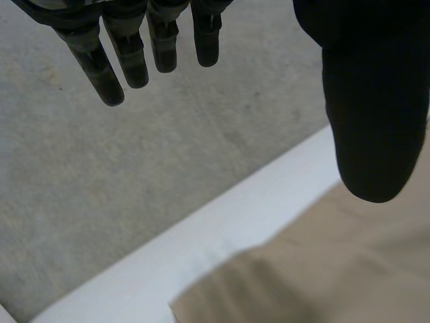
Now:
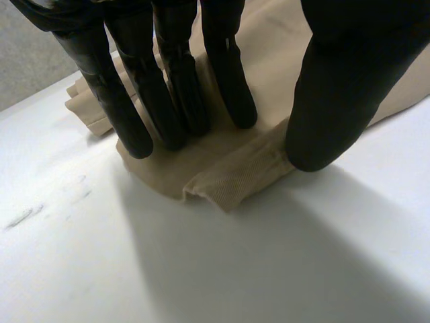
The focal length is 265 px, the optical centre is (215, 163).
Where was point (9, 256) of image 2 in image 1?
out of view
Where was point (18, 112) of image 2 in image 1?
[101, 307]
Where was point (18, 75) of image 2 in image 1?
[105, 245]
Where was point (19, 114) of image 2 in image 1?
[102, 313]
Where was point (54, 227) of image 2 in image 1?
out of view
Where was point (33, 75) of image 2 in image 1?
[119, 242]
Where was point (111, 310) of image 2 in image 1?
out of view
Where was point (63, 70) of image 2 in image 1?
[147, 235]
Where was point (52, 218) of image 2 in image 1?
out of view
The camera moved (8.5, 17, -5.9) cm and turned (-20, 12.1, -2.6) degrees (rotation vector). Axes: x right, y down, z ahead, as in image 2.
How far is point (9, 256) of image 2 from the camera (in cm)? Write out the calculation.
Same point in image 1: out of view, so can't triangulate
Estimated depth ≈ 15.3 cm
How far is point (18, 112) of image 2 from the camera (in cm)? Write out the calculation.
Same point in image 1: (101, 307)
Lens distortion: small
Corrected for the turn = (101, 307) rotated by (20, -12.1, 2.6) degrees = (41, 206)
Shift in y = 206 - 112 = 94 px
Pixels from centre = 206 - 163 = 43 px
Depth = (focal length × move down - pixels from centre × move ahead) / shift = (265 × 17 - 43 × (-5.9)) / 94 = (4505 - (-253.7)) / 94 = 4758.7 / 94 = 50.6 cm
